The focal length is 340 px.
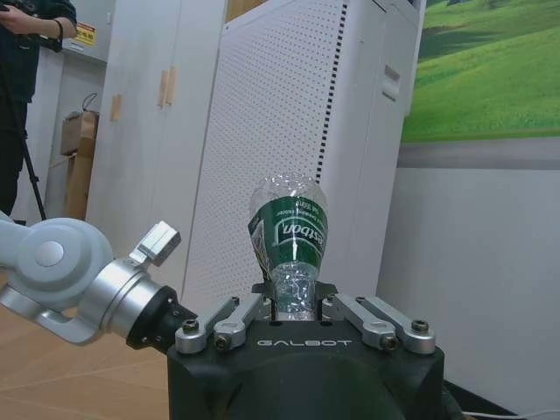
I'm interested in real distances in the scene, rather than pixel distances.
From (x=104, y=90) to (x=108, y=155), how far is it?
20.58 inches

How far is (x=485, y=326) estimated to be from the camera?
36.40 inches

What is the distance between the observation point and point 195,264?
1.108 metres

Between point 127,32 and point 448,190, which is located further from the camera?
point 127,32

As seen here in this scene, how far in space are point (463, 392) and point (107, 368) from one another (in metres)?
0.963

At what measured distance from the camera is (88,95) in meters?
2.636

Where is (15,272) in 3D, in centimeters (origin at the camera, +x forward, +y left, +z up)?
(33.2, 25.6, -5.8)

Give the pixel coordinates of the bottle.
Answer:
(289, 228)

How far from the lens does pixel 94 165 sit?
225.4 cm

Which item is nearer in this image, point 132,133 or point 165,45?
point 165,45

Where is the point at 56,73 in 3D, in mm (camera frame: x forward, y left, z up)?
(2504, 1629, 1028)

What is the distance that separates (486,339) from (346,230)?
1.709 feet

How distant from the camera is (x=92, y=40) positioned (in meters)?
2.503

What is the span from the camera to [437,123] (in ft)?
3.548

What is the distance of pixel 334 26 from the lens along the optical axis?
29.46 inches

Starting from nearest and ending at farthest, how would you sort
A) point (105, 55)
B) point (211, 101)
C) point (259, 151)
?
point (259, 151) → point (211, 101) → point (105, 55)

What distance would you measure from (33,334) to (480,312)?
1.292m

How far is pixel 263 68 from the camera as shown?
0.924 meters
